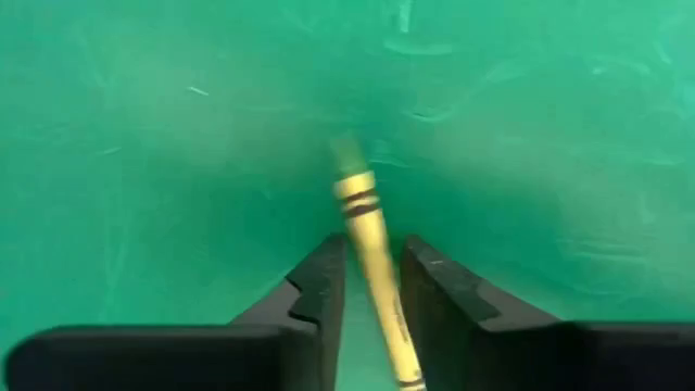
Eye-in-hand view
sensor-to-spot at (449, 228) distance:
10.8 cm.
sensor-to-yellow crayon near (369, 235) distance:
10.4 cm.
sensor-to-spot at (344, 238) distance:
10.7 cm.
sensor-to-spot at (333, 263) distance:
8.4 cm.
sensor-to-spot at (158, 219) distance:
11.4 cm.
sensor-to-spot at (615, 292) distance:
10.6 cm.
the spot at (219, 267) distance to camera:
11.5 cm.
